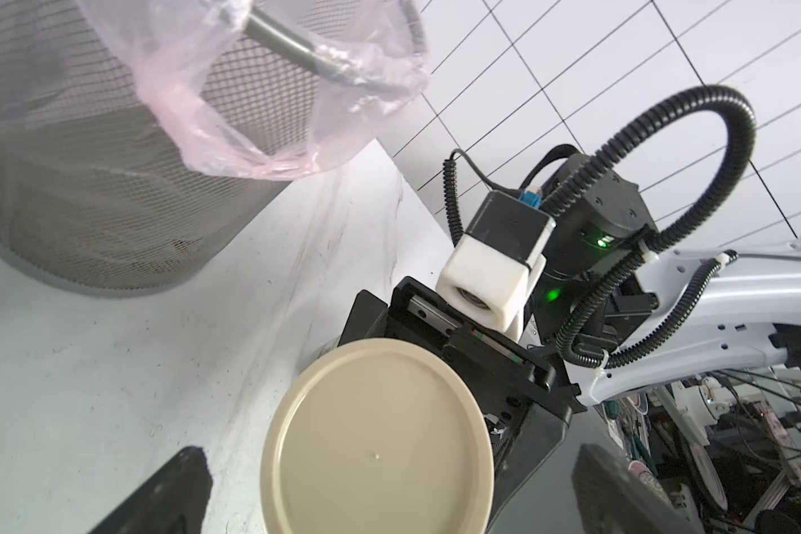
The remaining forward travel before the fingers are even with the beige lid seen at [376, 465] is 2.3 cm.
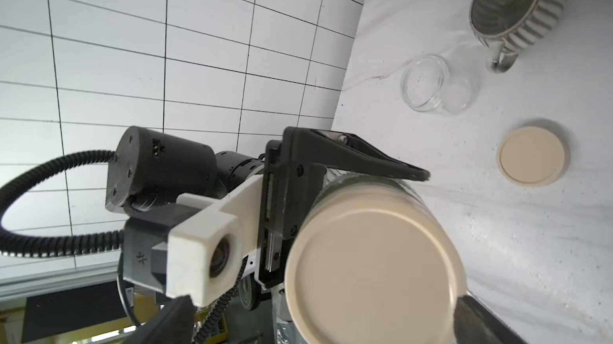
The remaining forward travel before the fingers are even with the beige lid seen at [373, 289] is 1.9 cm.
